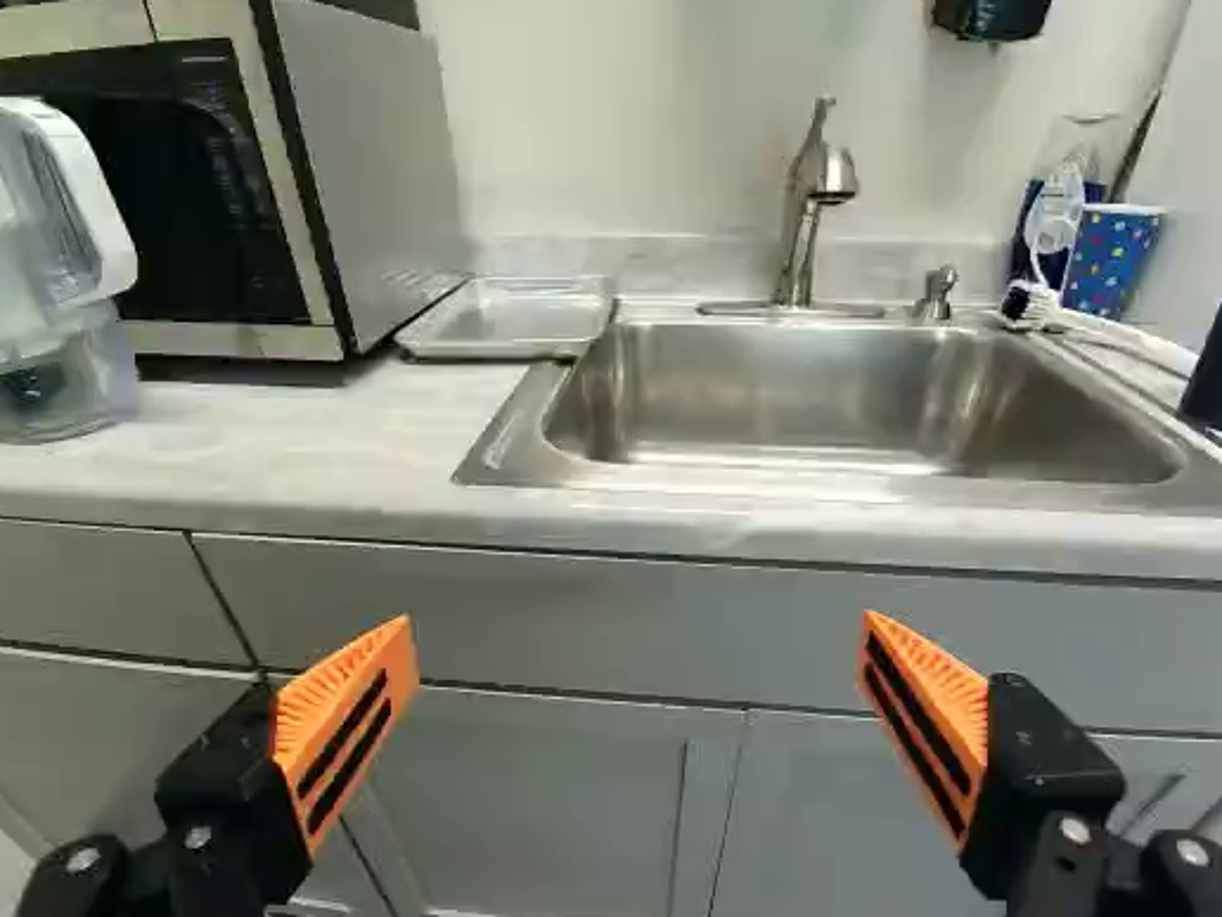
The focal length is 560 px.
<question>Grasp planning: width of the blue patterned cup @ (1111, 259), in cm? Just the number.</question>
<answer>8.8</answer>
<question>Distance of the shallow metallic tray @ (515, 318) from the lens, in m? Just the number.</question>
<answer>0.751</answer>
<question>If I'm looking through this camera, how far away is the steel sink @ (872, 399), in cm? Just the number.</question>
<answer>78.8</answer>
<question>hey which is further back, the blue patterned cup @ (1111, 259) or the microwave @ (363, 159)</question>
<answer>blue patterned cup</answer>
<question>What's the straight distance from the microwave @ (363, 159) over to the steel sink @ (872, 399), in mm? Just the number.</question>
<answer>671</answer>
